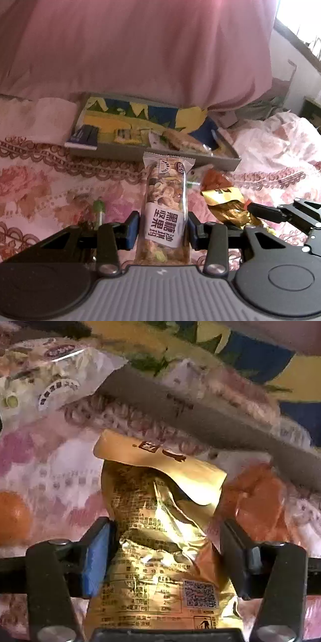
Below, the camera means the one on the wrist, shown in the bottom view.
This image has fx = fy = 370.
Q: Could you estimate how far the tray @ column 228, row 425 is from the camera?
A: I'd estimate 29.6 cm.
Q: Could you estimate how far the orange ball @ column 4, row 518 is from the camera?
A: I'd estimate 20.5 cm.
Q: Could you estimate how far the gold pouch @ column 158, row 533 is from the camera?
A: I'd estimate 13.7 cm.
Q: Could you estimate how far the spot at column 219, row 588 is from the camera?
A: I'd estimate 12.6 cm.
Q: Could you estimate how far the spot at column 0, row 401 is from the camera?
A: I'd estimate 15.4 cm.
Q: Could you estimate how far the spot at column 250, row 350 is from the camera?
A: I'd estimate 48.4 cm.
